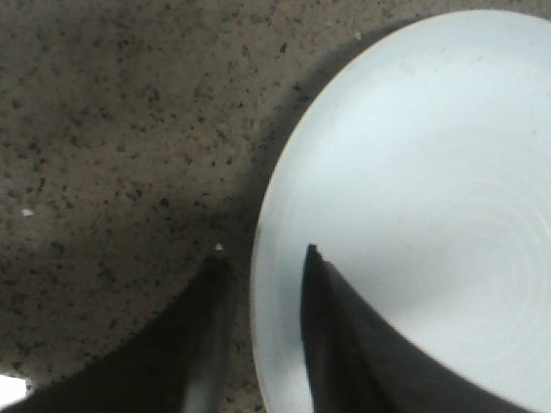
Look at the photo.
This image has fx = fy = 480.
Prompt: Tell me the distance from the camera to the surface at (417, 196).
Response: 168 mm

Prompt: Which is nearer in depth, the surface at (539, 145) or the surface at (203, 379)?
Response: the surface at (203, 379)

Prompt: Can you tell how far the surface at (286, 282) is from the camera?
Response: 145 mm

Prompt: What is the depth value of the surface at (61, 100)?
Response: 134 mm

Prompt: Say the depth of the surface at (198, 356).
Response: 84 mm

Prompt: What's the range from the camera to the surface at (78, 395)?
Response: 65 mm

